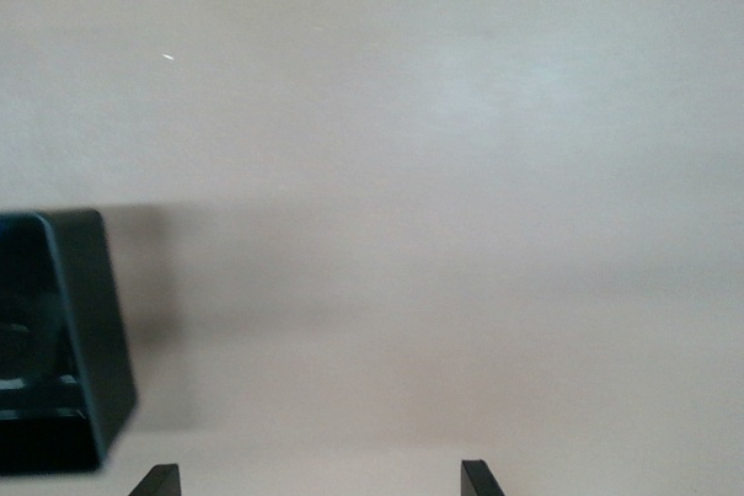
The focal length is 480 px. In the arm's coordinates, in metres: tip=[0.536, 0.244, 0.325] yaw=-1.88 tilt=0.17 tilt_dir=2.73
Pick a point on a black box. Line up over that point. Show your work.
Black box: at (46, 387)
Spot straight below the gripper: (344, 265)
Gap right in the picture ≈ -0.298 m
Gap up in the picture ≈ -0.112 m
Picture right, in the arm's axes = (cos(yaw), sin(yaw)) = (cos(-1.88), sin(-1.88)) = (-0.304, -0.953)
Picture up, in the arm's axes = (-sin(yaw), cos(yaw)) = (0.953, -0.304)
Move = gap right × picture right + gap up × picture up = -0.298 × (-0.304, -0.953) + (-0.112) × (0.953, -0.304) = (-0.016, 0.318) m
New position = tip + move = (0.536, 0.244) + (-0.016, 0.318) = (0.520, 0.562) m
Distance to move = √((-0.016)² + 0.318²) = 0.318 m
Lined up before the move (within 0.02 m)? 0.318 ≥ 0.02, so no
